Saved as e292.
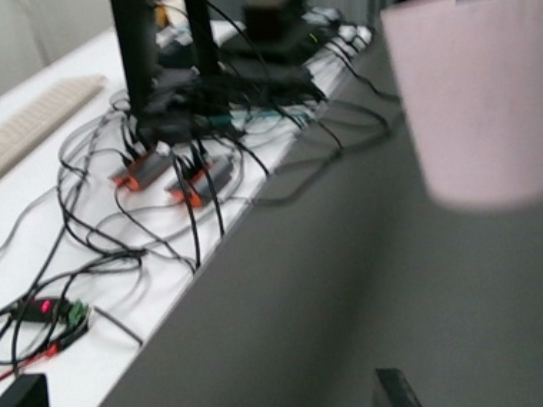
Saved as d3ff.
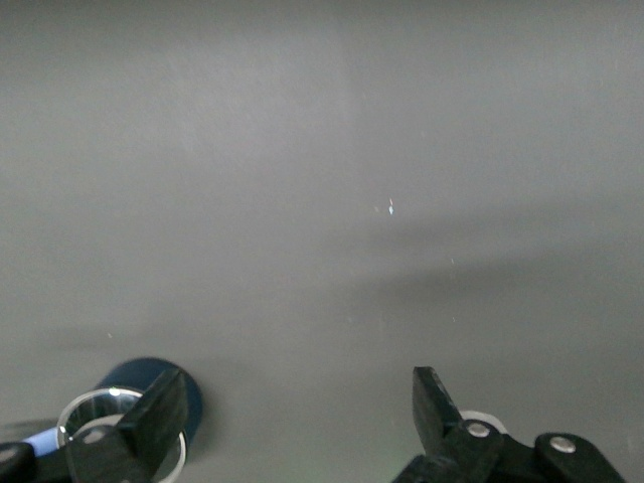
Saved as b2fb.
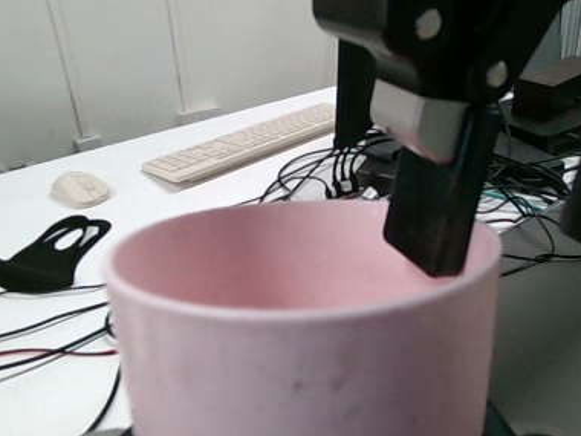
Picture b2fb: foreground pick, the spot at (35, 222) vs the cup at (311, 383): The cup at (311, 383)
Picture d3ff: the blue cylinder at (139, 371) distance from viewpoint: 54 centimeters
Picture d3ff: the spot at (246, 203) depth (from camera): 52 centimeters
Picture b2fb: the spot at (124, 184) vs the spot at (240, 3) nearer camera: The spot at (124, 184)
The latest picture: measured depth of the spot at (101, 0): 207 centimeters
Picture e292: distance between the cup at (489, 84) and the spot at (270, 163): 56 centimeters
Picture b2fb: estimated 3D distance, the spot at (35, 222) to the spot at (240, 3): 165 centimeters
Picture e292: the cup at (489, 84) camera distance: 32 centimeters
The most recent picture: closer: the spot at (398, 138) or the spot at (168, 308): The spot at (168, 308)
